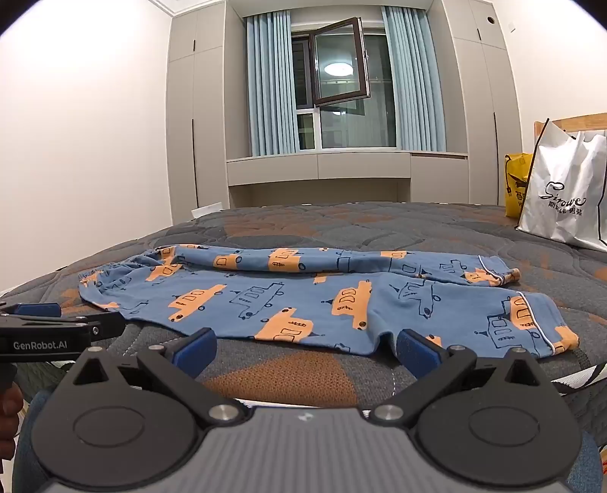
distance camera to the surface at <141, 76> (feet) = 5.0
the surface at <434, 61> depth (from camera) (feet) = 6.3
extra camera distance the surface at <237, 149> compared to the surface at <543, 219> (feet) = 5.4
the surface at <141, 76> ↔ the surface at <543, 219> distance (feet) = 8.3
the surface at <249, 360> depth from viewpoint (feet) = 0.6
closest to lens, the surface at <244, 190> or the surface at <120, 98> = surface at <120, 98>
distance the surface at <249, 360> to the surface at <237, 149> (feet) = 7.6
